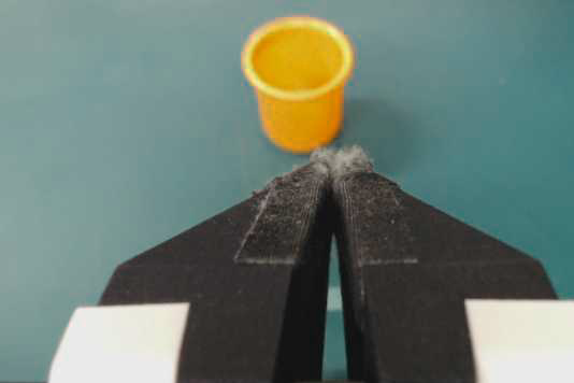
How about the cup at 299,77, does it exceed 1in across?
yes
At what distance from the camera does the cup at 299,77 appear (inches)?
16.9
